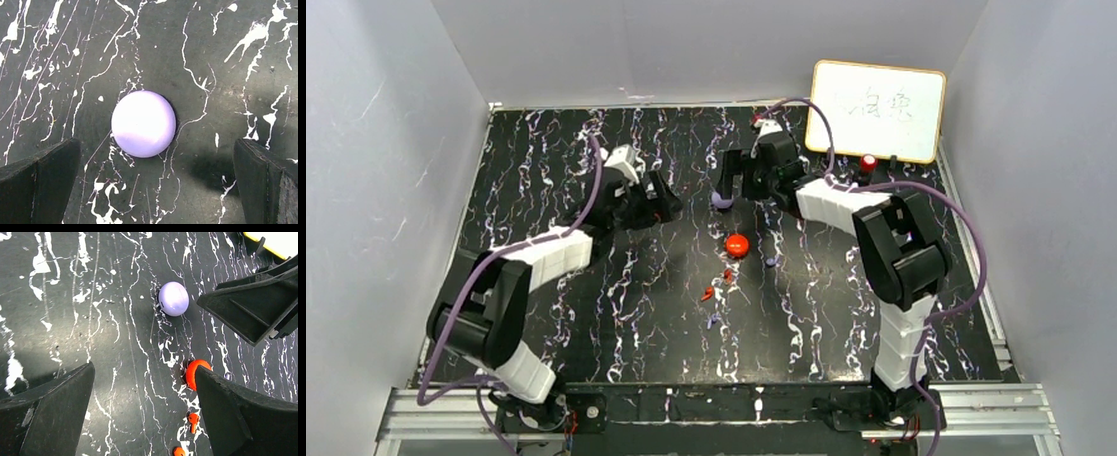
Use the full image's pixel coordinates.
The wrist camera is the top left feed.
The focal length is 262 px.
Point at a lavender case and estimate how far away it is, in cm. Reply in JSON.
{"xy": [144, 123], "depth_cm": 18.6}
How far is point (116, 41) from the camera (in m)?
0.216
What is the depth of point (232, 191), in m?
0.185
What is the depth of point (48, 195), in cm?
10.7
